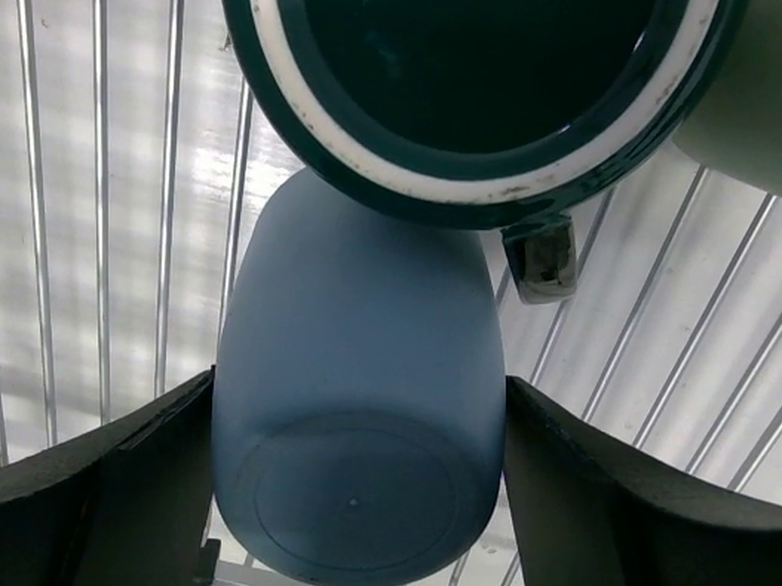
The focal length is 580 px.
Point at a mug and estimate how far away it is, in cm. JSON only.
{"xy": [359, 387], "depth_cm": 9.8}
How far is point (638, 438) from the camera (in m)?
0.279
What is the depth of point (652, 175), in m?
0.222
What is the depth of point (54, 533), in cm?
7.1
